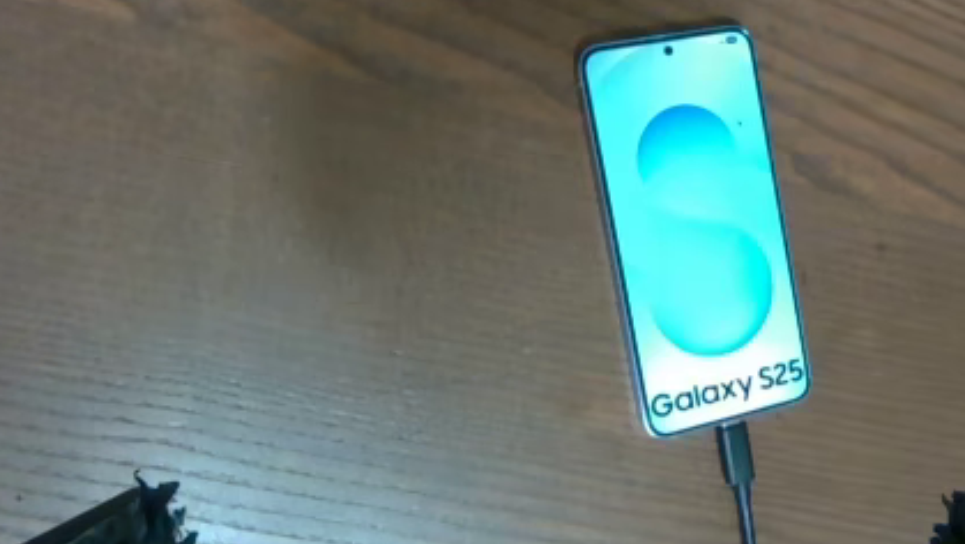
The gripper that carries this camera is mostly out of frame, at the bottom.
What is the depth gap between the gripper fingertips and the phone at pixel (671, 86), along the approach direction only, in centimetres? Digits only. Answer: 20.6
need to line the fingers up with the phone at pixel (671, 86), which way, left or right? Answer: right
Would the jaws have to travel up or down in the wrist-cam image to be aimed directly at the phone at pixel (671, 86)? Answer: up
